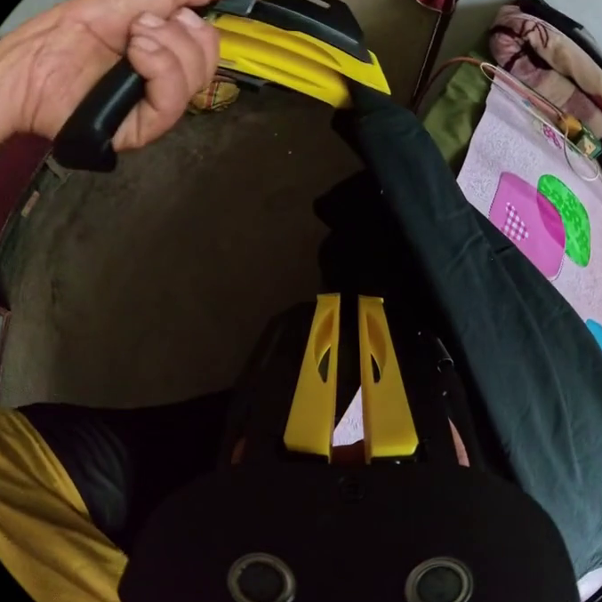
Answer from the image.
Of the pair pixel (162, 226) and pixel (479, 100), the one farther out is pixel (162, 226).
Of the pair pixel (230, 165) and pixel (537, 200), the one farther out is pixel (230, 165).
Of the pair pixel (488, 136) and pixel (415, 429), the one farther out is pixel (488, 136).
